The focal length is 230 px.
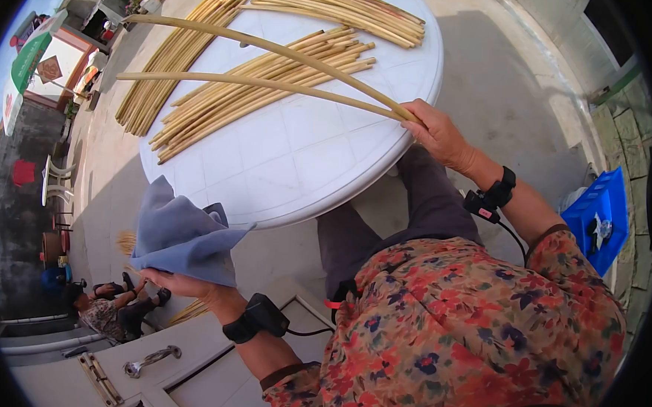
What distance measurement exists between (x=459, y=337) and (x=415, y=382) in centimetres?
5.6

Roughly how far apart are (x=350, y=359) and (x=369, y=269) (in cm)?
24.5

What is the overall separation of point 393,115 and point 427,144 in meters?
0.064

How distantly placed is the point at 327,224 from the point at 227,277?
1.126ft

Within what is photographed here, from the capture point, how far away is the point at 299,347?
853mm

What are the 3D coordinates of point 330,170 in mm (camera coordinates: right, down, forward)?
(7, -54, 374)

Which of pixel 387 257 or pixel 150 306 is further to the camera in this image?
pixel 150 306

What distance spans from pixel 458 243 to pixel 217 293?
1.225 feet

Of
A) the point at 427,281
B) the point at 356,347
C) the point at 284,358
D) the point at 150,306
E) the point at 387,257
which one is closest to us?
the point at 356,347

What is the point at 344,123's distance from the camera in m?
0.370

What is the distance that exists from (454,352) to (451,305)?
0.063 m

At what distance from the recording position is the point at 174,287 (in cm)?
23.5

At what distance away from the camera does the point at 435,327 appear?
17.4cm

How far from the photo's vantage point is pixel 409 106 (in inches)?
11.29

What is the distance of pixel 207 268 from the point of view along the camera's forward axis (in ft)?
0.894

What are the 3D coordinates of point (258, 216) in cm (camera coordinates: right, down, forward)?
(-12.0, 2.3, 39.4)

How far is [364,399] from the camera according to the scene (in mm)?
152

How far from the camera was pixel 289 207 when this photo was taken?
38.6 centimetres

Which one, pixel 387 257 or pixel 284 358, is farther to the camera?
pixel 387 257

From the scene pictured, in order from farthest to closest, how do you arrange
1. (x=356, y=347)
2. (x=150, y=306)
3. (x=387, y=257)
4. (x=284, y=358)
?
(x=150, y=306), (x=387, y=257), (x=284, y=358), (x=356, y=347)

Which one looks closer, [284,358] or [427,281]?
[427,281]

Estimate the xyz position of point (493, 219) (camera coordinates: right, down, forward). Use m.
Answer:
(0.286, 0.028, 0.312)

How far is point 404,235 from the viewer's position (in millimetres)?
486
